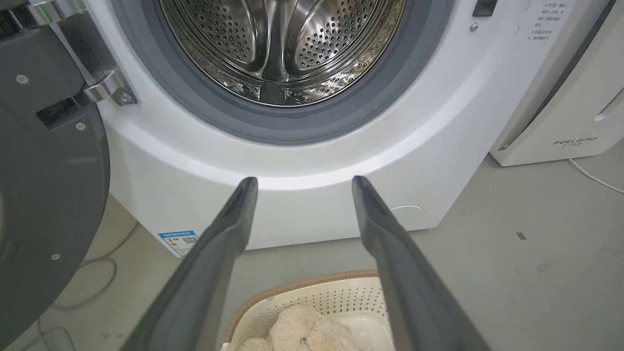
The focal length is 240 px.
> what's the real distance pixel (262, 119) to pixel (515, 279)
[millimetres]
About 630 millimetres, straight-line.
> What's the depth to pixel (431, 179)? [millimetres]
Maybe 422 millimetres.
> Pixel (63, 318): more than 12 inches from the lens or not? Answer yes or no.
yes
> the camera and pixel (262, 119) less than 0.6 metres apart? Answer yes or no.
yes
